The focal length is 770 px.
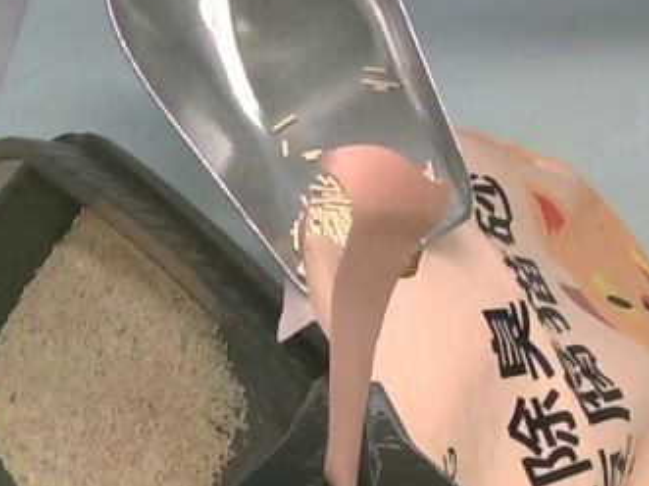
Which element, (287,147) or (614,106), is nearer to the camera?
(287,147)

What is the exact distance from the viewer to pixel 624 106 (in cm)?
41.2

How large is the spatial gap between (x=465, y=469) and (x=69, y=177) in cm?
34.9

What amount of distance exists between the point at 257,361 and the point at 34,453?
25.7cm

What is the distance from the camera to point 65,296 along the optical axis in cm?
57.2

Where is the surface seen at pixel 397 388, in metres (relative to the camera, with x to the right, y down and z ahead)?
(0.017, 0.033, 0.173)

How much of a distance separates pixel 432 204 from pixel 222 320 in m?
0.307

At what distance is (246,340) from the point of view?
0.388 meters

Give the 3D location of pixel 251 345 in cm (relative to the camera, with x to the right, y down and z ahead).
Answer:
(-3.6, 5.2, 38.6)

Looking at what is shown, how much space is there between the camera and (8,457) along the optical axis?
560 millimetres

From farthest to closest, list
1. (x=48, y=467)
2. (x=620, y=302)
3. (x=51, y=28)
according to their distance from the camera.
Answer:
1. (x=51, y=28)
2. (x=48, y=467)
3. (x=620, y=302)

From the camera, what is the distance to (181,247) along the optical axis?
432mm

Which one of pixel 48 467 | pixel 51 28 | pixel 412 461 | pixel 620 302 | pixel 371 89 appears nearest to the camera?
pixel 412 461

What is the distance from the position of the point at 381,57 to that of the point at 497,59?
0.251m

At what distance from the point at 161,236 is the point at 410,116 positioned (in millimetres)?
245

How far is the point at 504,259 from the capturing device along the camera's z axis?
0.223 meters

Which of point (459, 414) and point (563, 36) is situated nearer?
point (459, 414)

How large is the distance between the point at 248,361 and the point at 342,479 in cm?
39.8

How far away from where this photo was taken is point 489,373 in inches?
7.57

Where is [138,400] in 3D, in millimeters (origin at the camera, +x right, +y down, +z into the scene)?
(-124, 106, 513)

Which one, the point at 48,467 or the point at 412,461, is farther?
the point at 48,467

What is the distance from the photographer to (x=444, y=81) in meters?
0.471

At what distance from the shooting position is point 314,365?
1.242ft
